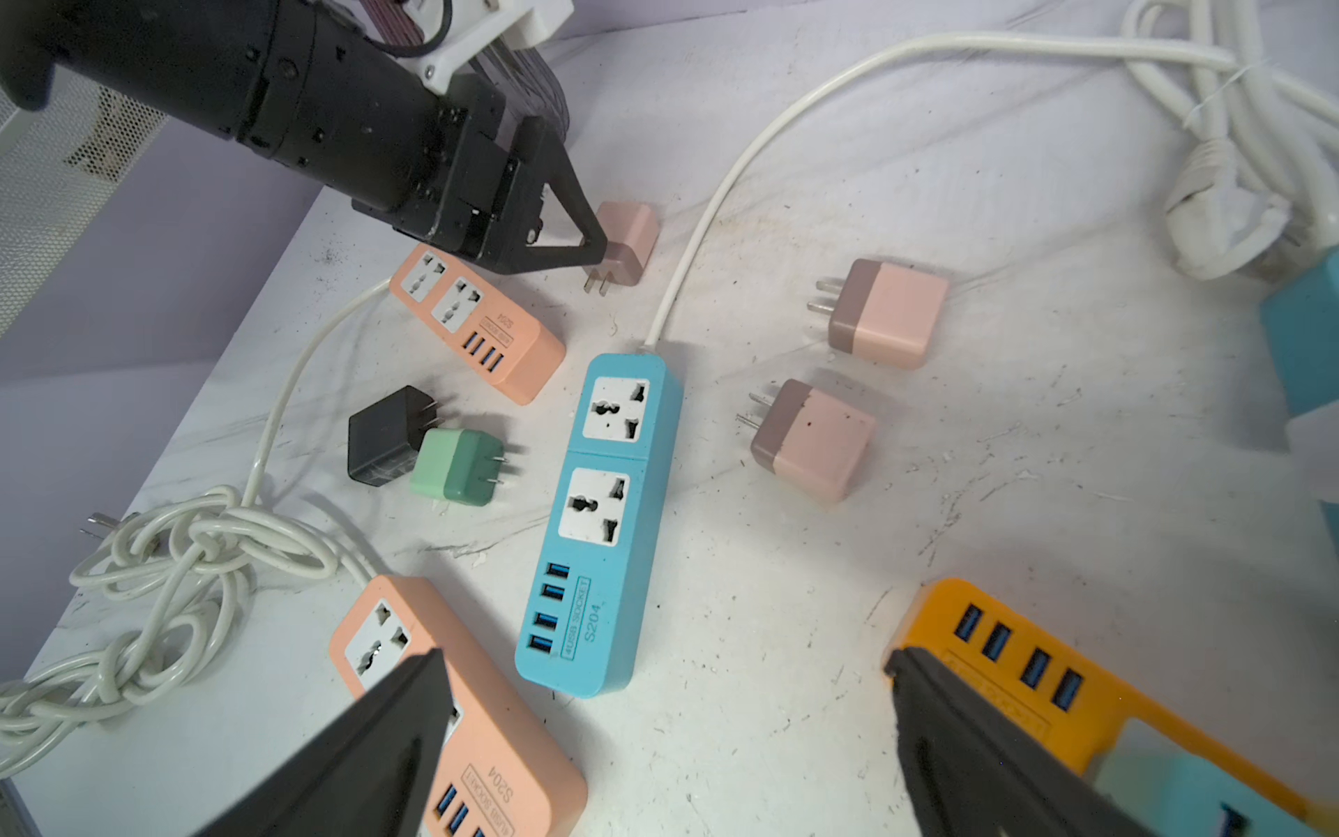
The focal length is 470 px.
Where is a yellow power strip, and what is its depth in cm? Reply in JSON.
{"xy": [1015, 667], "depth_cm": 16.3}
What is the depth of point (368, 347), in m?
0.396
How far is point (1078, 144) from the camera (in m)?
0.252
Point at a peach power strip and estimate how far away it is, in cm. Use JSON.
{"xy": [478, 326], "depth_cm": 31.4}
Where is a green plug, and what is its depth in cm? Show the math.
Position in the image: (459, 469)
Endpoints: (418, 454), (498, 474)
Apparent size = sqrt((498 - 418)^2 + (474 - 454)^2) = 82 px
Actual size ≈ 5.2 cm
Depth = focal length * actual size / apparent size = 470 * 5.2 / 82 = 29.8 cm
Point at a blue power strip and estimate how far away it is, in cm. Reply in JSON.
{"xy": [607, 522], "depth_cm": 23.4}
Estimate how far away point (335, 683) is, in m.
0.288
